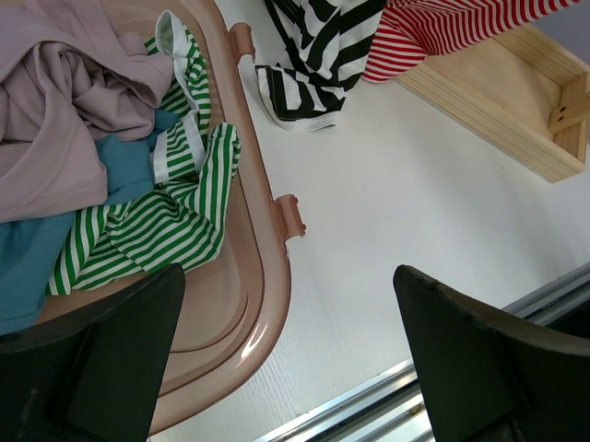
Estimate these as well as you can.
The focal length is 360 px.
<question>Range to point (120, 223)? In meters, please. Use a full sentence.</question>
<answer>The camera sees point (120, 223) at a depth of 0.323 m.</answer>
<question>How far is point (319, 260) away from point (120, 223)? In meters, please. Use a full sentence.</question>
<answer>Going straight from point (319, 260) to point (120, 223) covers 0.216 m.</answer>
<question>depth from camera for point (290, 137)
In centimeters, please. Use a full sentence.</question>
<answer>The estimated depth of point (290, 137) from the camera is 46.1 cm.</answer>
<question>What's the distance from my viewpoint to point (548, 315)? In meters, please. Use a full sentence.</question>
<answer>Point (548, 315) has a depth from the camera of 0.510 m.</answer>
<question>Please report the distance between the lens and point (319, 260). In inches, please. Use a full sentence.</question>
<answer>The range from the camera to point (319, 260) is 16.7 in.</answer>
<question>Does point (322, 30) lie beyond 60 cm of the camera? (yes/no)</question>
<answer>no</answer>
